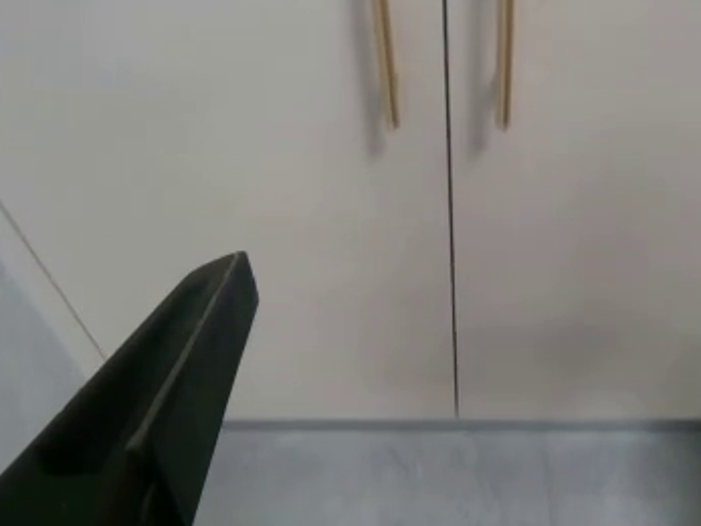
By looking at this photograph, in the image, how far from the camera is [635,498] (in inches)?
30.72

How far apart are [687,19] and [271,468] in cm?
70.9

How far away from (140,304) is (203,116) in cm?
23.6

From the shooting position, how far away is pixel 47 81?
502 mm

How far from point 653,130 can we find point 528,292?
0.198 meters

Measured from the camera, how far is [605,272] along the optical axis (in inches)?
22.95

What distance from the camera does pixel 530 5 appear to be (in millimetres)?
417

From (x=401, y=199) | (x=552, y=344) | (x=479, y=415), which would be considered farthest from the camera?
(x=479, y=415)

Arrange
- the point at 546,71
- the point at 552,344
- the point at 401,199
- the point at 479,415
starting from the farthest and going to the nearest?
the point at 479,415
the point at 552,344
the point at 401,199
the point at 546,71

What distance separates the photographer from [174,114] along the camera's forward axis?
50.8 centimetres

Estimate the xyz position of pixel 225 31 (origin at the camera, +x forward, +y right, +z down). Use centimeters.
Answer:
(45.7, -8.0, -15.1)

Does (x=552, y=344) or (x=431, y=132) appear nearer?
(x=431, y=132)

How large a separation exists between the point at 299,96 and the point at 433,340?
0.300 meters

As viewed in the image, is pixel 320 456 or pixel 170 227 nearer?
pixel 170 227

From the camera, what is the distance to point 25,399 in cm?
67.0

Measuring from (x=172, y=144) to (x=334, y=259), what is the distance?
6.47 inches

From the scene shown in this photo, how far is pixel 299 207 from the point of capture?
22.08 inches

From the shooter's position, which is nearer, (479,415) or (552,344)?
(552,344)

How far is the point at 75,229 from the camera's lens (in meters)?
0.604

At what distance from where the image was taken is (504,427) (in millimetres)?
871

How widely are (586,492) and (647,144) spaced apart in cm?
50.3

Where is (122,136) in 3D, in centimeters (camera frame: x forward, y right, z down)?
(52.9, -16.9, -9.4)

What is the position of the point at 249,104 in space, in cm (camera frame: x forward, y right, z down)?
(49.5, -7.1, -11.3)
